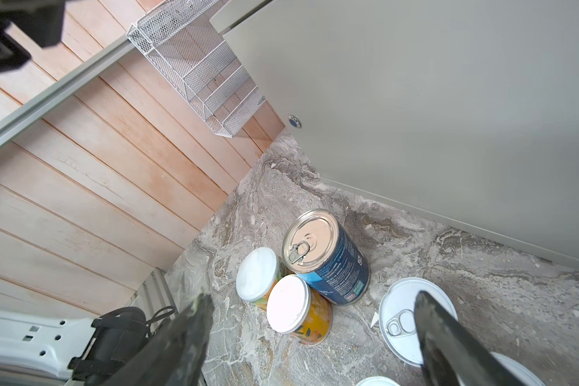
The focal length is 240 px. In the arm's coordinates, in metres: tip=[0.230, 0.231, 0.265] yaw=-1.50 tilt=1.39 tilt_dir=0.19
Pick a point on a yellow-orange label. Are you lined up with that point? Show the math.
Yellow-orange label: at (311, 332)
Spot straight below the gripper: below the image
Offset right in the image ≈ -0.124 m
Offset up in the image ≈ 0.071 m
Image right, in the arm's axes = (cos(yaw), sin(yaw)) = (cos(-1.50), sin(-1.50)) = (0.071, -0.997)
Image up, in the arm's axes = (-sin(yaw), cos(yaw)) = (0.997, 0.071)
Move = offset right * image right + offset up * image up = -0.124 * (0.071, -0.997) + 0.071 * (0.997, 0.071) = (0.062, 0.129) m
New position = tip + move = (0.230, 0.231) + (0.062, 0.129) = (0.292, 0.360) m
Length of the move = sqrt(0.062^2 + 0.129^2) = 0.143 m
Lined up (within 0.02 m)? 0.143 >= 0.02, so no
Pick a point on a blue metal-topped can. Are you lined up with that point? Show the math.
Blue metal-topped can: at (321, 254)
Spot straight below the gripper: below the image
Offset right in the image ≈ -0.069 m
Offset up in the image ≈ 0.120 m
Image right, in the arm's axes = (cos(yaw), sin(yaw)) = (cos(-1.50), sin(-1.50)) = (0.071, -0.997)
Image up, in the arm's axes = (-sin(yaw), cos(yaw)) = (0.997, 0.071)
Move = offset right * image right + offset up * image up = -0.069 * (0.071, -0.997) + 0.120 * (0.997, 0.071) = (0.115, 0.077) m
New position = tip + move = (0.230, 0.231) + (0.115, 0.077) = (0.345, 0.308) m
Length of the move = sqrt(0.115^2 + 0.077^2) = 0.138 m
Lined up (within 0.02 m)? 0.138 >= 0.02, so no
